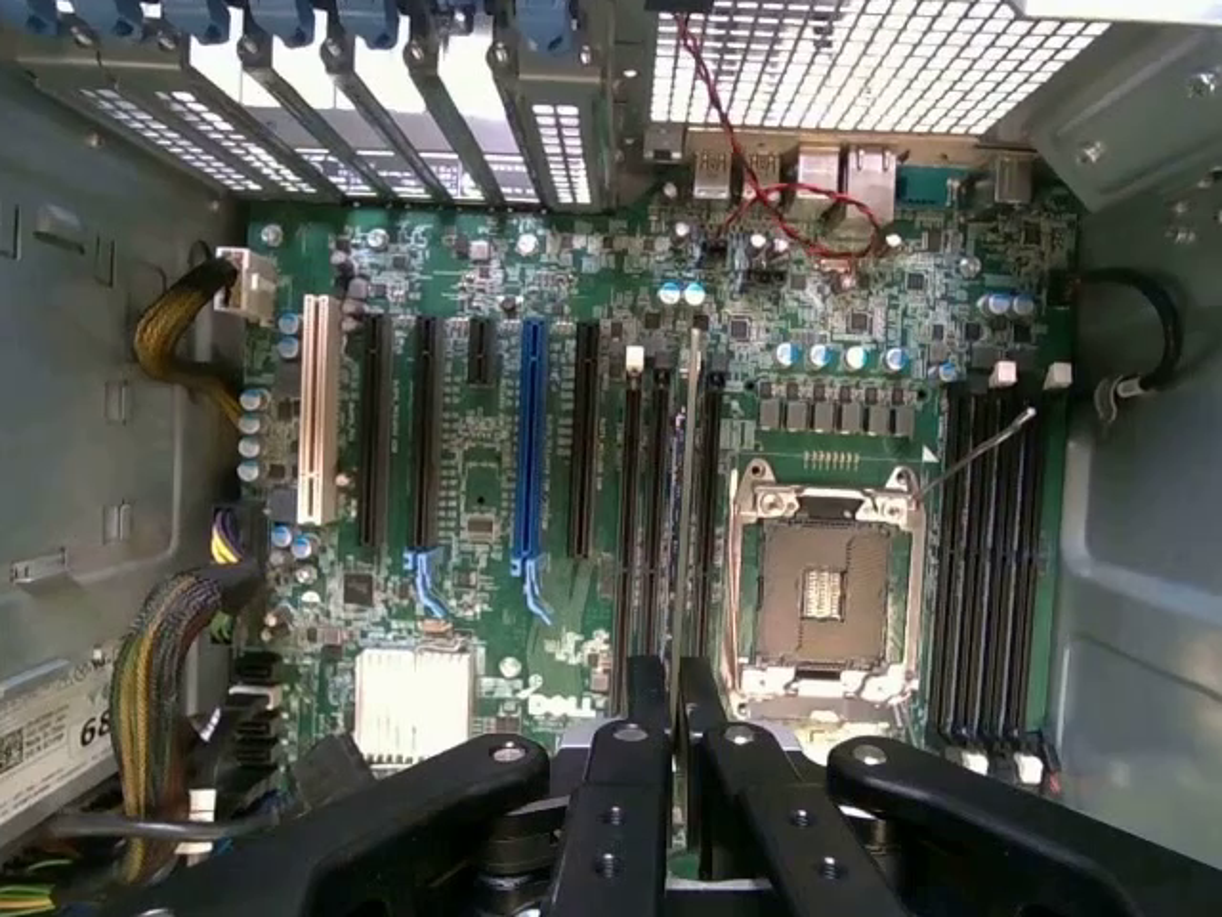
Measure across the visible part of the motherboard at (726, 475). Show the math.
Physical size ≈ 32.0 cm
Opposite edges: (242, 490), (1057, 466)
Size in pixels = √((1057 - 242)² + (490 - 466)²) = 815 px
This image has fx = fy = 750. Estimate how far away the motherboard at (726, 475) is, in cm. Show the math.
Distance = focal length × physical size / size in pixels = 750 × 32.0 / 815 = 29.4 cm
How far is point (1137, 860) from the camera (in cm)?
7.8
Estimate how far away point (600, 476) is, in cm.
29.4
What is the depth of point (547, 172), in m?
0.246
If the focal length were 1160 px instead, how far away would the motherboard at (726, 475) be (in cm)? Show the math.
Distance = focal length × physical size / size in pixels = 1160 × 32.0 / 815 = 45.5 cm
